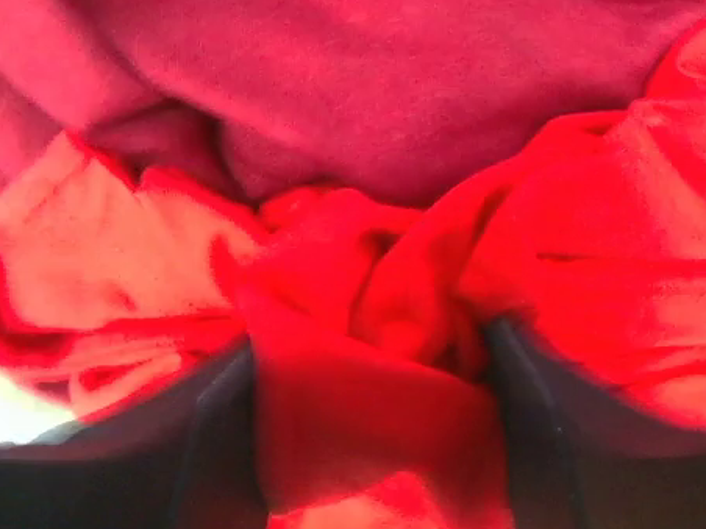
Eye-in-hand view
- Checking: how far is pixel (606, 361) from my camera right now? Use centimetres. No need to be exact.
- 12 cm
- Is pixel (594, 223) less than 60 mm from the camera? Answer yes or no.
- no
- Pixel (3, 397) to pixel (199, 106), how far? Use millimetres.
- 108 mm
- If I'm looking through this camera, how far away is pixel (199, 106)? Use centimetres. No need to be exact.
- 14 cm
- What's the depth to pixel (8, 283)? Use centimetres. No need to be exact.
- 14 cm
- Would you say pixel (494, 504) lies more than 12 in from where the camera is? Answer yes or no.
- no
